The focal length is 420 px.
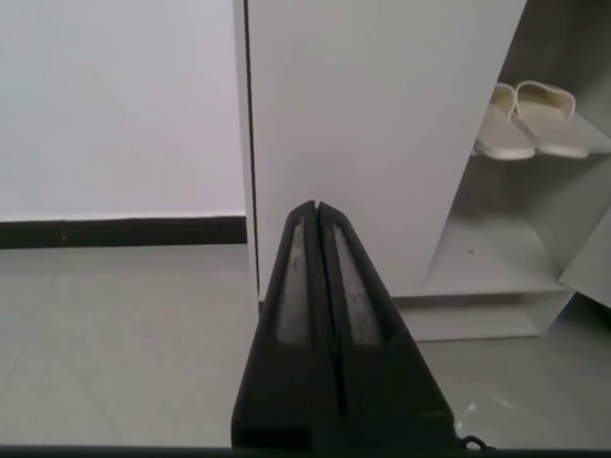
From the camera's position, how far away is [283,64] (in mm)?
289

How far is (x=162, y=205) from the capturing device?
1.972ft

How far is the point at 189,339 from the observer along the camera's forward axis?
54.0cm

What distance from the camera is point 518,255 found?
20.30 inches

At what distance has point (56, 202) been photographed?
578 millimetres

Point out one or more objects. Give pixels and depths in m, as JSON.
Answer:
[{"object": "floor", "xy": [68, 344], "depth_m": 0.523}]

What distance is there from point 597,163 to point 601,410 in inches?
12.02

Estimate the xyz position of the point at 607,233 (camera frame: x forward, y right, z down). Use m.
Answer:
(0.432, 0.303, 0.005)

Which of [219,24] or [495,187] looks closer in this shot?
[219,24]

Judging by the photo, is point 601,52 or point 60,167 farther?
point 60,167

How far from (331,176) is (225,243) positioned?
332 millimetres

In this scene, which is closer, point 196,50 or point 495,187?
point 196,50

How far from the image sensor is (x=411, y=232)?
41.3cm

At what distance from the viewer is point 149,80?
487 millimetres

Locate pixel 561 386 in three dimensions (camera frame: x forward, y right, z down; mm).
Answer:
(538, 323, 199)

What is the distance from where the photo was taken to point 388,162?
0.35m

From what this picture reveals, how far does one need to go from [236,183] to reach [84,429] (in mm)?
356

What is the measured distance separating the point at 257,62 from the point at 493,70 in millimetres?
172
